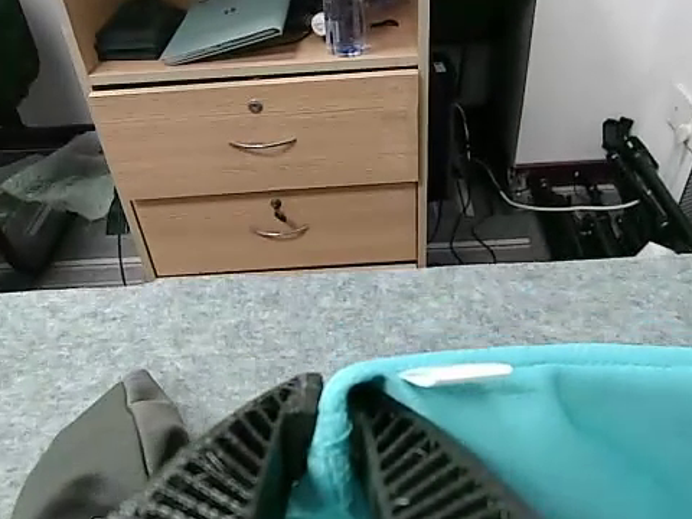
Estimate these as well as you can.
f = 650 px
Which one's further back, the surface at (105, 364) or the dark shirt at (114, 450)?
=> The surface at (105, 364).
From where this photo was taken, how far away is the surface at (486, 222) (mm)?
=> About 1480 mm.
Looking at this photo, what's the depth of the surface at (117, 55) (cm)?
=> About 107.4 cm.
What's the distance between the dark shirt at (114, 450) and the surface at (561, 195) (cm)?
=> About 137.1 cm.
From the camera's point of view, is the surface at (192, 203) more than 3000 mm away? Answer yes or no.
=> No.
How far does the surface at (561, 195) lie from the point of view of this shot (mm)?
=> About 1526 mm.
